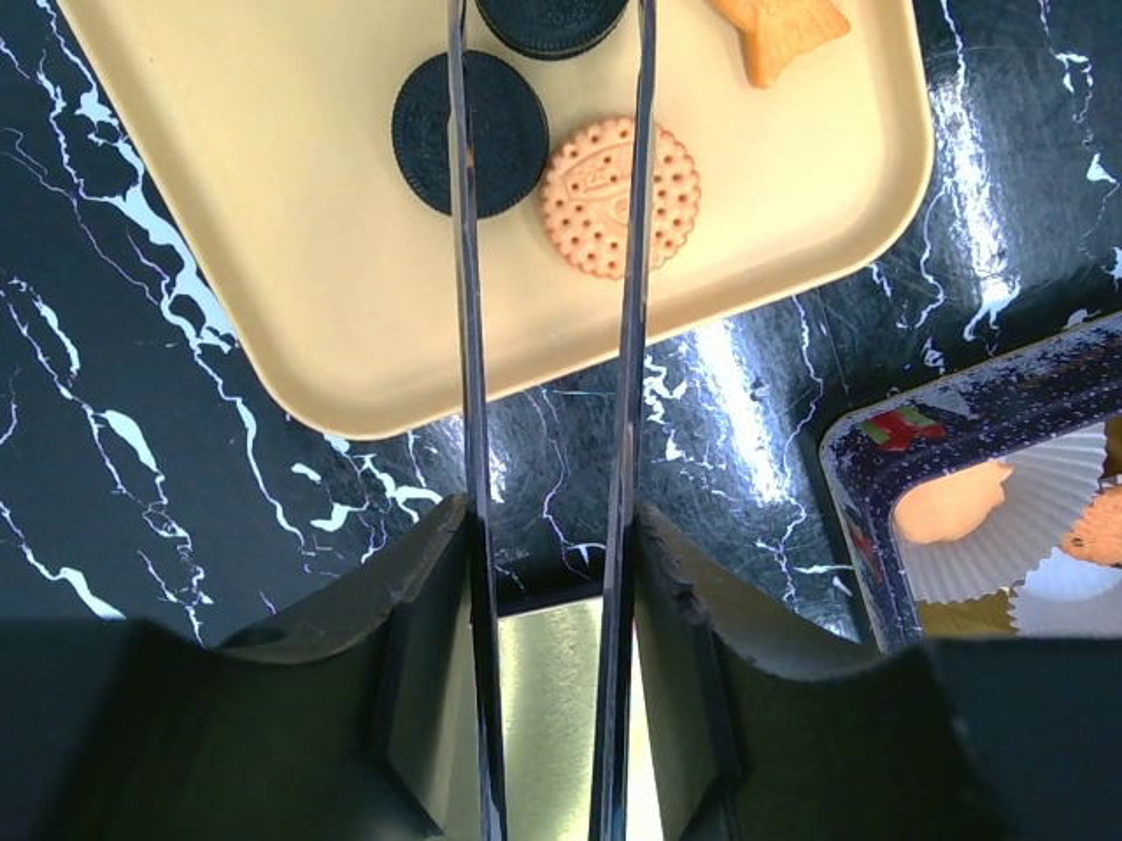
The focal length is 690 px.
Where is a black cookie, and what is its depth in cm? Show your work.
Location: (551, 30)
Endpoints: (491, 29), (612, 29)
Apparent span = 612 − 491 = 121 px
Real span ≈ 3.4 cm
Depth = focal length × real span / apparent span = 690 × 3.4 / 121 = 19.4 cm
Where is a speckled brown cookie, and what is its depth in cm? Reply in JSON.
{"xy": [1093, 542], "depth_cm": 23.8}
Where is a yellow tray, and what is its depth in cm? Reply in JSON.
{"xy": [255, 104], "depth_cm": 20.4}
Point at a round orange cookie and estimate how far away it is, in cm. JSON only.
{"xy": [586, 197], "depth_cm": 20.3}
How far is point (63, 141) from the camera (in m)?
0.212
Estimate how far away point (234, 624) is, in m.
0.274
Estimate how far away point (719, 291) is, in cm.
22.1
